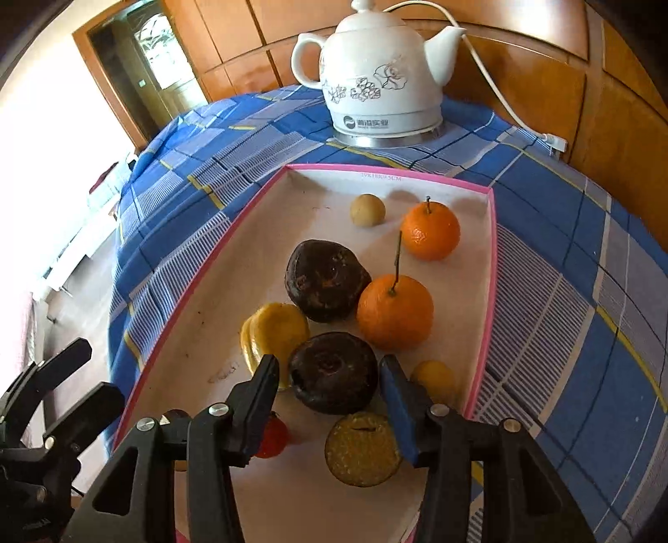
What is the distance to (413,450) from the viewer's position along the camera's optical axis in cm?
6.3

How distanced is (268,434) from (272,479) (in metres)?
0.04

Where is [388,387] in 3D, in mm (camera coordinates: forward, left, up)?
(98, -24, -39)

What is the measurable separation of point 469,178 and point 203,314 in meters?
0.26

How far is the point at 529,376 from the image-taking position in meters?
0.12

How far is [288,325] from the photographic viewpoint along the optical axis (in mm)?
136

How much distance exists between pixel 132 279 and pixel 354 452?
28.5 cm

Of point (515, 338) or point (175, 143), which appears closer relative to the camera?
point (515, 338)

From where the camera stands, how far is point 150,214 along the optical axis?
11.82 inches

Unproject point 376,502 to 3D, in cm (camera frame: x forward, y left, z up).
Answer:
(9.8, -2.5, -10.9)

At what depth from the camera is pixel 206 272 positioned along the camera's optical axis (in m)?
0.18

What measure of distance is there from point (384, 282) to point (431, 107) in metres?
0.24

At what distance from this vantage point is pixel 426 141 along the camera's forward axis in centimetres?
25.2

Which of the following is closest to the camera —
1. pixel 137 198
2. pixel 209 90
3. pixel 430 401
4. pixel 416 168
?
pixel 430 401

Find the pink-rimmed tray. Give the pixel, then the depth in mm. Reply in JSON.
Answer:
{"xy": [493, 267], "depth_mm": 124}

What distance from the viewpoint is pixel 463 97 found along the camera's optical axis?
11.12 inches

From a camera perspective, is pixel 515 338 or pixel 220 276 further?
pixel 220 276

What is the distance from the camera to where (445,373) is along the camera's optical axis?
0.368 ft
